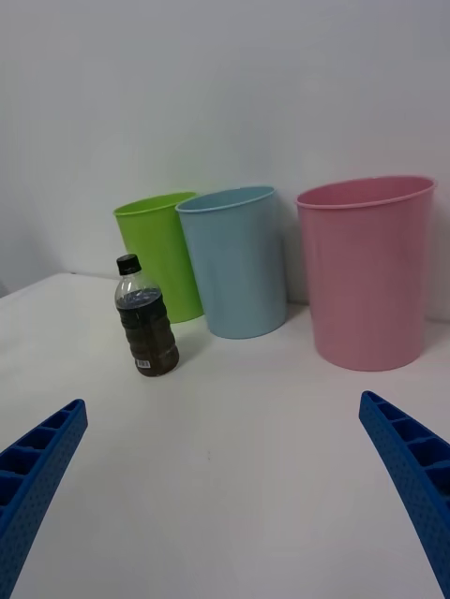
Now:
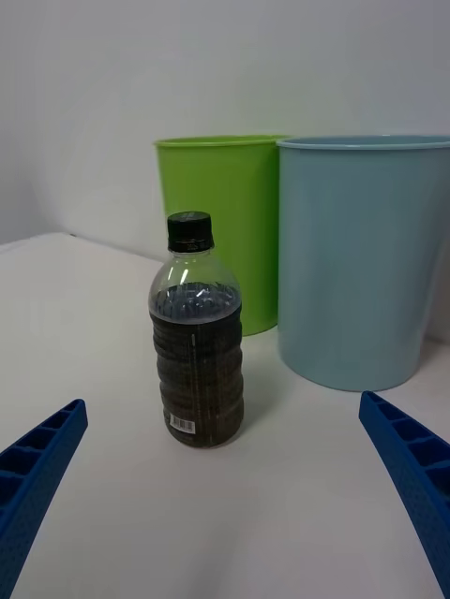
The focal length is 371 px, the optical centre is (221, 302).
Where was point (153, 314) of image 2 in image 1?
[118, 308]
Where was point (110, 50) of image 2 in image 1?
[80, 146]
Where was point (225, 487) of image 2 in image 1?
[166, 389]
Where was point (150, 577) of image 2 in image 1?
[129, 424]
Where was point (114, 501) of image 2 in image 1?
[111, 403]
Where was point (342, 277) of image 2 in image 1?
[218, 275]
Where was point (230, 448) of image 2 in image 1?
[171, 374]
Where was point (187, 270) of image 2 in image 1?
[130, 283]
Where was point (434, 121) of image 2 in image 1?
[267, 178]
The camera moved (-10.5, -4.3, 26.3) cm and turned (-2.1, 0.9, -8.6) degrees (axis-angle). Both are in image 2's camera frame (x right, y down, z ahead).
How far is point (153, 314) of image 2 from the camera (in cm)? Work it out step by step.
Match in image 1: (118, 308)
Lens distortion: small
Corrected for the turn = (118, 308) rotated by (2.1, -0.9, 8.6) degrees = (113, 278)
Disparity in x = 113 − 153 = -40 px
Pixels from centre = 113 − 221 = -108 px
Depth = (focal length × move right − pixels from centre × move ahead) ÷ disparity = (371 × (-10.5) − (-108) × 26.3) ÷ (-40) = (-3895.5 − (-2840.4)) ÷ (-40) = -1055.1 ÷ (-40) = 26.4 cm
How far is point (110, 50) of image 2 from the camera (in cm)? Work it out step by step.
Match in image 1: (80, 146)
Lens distortion: too large to triangulate
Depth by eye ≈ 58.1 cm
